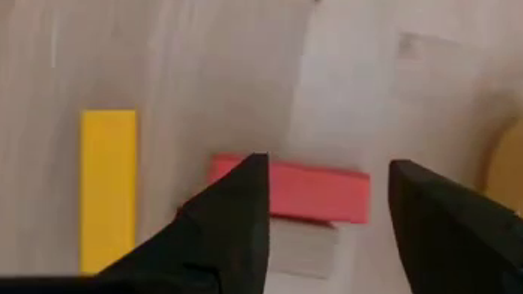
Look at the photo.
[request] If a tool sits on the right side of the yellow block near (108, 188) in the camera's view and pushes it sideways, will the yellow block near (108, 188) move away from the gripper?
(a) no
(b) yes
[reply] b
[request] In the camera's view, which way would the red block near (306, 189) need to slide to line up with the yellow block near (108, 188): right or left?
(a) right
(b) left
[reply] b
